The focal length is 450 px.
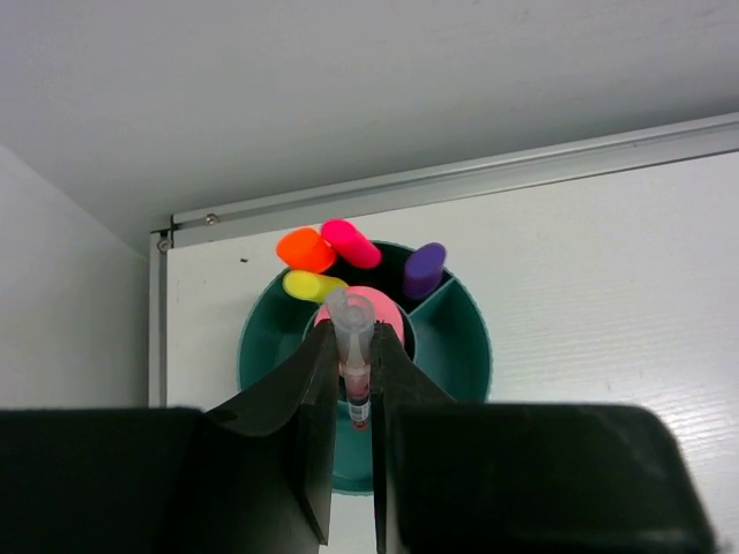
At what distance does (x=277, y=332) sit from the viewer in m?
0.317

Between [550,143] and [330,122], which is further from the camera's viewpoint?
[550,143]

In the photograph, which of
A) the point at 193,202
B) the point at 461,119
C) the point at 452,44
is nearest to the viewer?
the point at 452,44

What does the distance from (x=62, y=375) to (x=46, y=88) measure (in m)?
0.222

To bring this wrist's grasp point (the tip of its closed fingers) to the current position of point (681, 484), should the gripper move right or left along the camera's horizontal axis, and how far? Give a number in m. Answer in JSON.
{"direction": "right", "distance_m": 0.028}

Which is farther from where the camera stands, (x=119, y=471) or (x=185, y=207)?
(x=185, y=207)

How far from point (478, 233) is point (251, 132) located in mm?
214

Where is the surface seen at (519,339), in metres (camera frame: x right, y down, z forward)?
(0.114, 0.049, 0.355)

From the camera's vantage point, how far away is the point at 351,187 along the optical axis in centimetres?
43.8

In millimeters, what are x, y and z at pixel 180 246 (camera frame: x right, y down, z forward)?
(-181, -29, 422)

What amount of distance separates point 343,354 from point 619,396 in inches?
11.15

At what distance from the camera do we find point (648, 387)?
336 millimetres

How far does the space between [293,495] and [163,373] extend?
371 millimetres

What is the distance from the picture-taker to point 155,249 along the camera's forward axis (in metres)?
0.453

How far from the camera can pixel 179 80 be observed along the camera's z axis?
32.8cm

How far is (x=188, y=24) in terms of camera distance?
0.956ft

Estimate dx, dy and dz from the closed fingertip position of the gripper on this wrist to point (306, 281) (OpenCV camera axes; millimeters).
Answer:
(-30, -16, 98)

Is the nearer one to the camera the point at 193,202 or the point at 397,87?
the point at 397,87

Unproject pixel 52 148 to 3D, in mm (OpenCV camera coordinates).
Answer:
(-262, -105, 364)

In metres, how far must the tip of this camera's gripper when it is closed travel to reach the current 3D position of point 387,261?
0.128

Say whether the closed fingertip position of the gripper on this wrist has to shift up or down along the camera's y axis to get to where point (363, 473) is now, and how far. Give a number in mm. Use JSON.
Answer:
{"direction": "down", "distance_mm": 109}

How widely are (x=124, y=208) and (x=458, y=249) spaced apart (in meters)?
0.330

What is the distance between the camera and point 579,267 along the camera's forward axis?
0.375 m

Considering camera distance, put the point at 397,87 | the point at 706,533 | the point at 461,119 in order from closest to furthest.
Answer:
the point at 706,533
the point at 397,87
the point at 461,119

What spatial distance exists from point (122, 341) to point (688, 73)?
601 millimetres

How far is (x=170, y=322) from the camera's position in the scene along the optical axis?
377 millimetres

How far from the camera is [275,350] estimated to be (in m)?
0.320
